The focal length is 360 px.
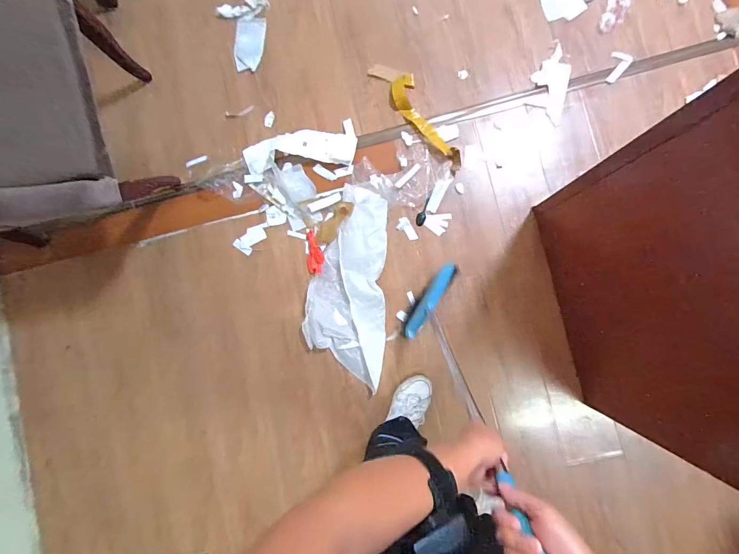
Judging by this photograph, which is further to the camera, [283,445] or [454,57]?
[454,57]

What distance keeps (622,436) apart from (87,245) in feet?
5.46

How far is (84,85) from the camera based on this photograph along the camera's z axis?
795mm

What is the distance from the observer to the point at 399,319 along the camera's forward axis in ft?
3.62

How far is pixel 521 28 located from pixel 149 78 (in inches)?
46.27

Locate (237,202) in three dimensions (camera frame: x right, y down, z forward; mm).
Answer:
(-406, -230, 1118)

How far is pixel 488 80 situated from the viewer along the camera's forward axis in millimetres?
1142

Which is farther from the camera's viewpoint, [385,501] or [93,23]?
[93,23]

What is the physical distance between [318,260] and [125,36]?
0.95 metres

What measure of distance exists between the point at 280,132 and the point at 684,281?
111.8 centimetres

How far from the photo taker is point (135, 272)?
1096 mm

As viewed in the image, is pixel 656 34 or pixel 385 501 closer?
pixel 385 501

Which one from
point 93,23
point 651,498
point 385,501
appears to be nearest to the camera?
point 385,501

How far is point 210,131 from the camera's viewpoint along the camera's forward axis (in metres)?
1.13

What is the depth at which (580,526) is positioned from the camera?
3.195 feet

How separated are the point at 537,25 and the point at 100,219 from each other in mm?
1454

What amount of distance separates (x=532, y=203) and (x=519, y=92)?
35.4cm

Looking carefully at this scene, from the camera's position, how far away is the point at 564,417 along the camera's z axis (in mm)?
1063

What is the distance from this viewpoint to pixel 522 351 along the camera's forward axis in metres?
1.09

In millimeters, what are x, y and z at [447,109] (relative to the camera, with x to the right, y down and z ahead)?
(247, -530, 1144)

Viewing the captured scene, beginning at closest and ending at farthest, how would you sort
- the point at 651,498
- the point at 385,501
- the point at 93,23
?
the point at 385,501 → the point at 93,23 → the point at 651,498

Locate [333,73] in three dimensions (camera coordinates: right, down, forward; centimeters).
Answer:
(-11.3, -64.8, 115.3)

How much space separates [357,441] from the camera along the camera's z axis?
107.4cm
